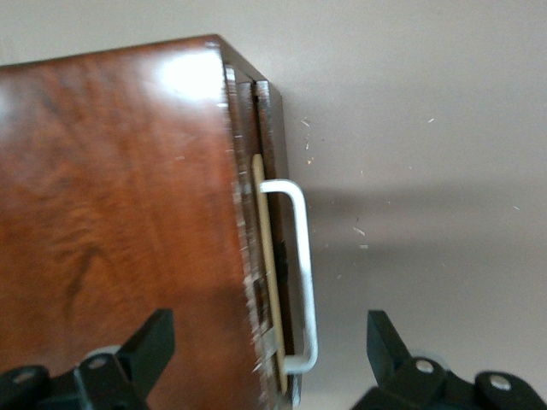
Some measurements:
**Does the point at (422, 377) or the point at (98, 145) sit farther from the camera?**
the point at (98, 145)

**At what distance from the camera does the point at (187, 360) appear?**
about 9.0 in

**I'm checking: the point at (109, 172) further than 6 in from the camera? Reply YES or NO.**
YES

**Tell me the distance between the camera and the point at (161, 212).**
about 8.1 in

